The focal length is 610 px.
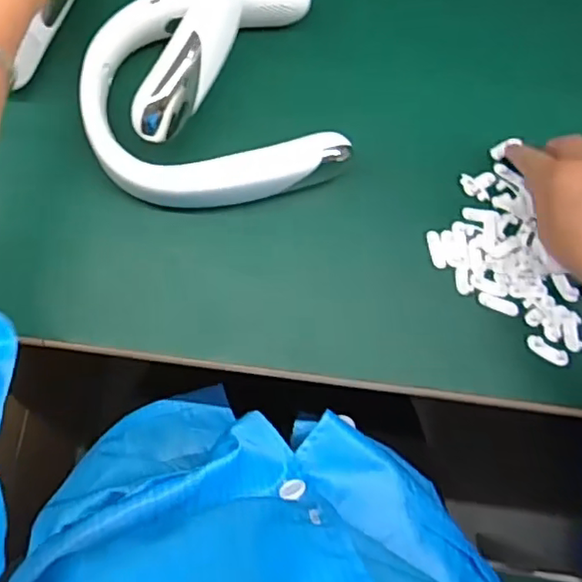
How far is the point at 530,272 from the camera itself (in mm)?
512

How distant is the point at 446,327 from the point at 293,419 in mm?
208

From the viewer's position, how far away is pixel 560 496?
1.214 meters

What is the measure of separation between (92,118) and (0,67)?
0.364ft

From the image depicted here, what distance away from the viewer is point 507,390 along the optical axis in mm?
520

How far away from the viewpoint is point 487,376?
0.518m

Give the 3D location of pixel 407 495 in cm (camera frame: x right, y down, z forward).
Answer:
(8.0, 14.6, 52.6)

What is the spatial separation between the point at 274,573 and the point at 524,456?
1.016 metres

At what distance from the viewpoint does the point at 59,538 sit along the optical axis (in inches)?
17.74

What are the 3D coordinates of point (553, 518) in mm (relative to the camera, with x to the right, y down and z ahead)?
(420, 359, 1228)

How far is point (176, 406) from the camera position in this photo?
0.619 m

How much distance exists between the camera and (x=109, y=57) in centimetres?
46.9

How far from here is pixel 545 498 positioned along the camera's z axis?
1231mm

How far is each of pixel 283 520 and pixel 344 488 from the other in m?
0.150

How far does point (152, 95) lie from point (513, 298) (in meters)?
0.312

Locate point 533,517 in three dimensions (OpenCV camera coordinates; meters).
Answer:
(0.397, 0.367, 1.250)

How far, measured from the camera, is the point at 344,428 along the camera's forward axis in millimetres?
532

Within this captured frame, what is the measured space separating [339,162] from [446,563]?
11.62 inches
